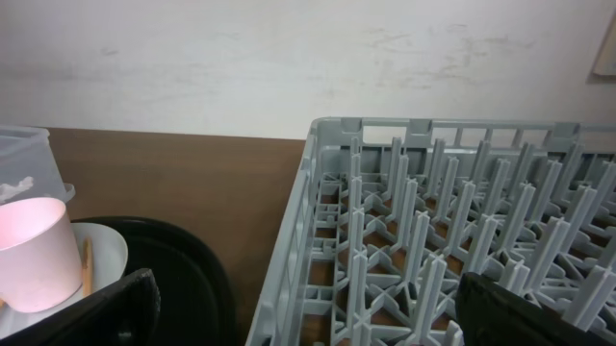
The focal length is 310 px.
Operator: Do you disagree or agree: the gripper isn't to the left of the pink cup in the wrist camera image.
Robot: agree
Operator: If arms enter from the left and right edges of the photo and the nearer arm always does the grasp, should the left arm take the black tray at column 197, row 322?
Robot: yes
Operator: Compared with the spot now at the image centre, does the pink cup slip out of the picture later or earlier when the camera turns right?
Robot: earlier
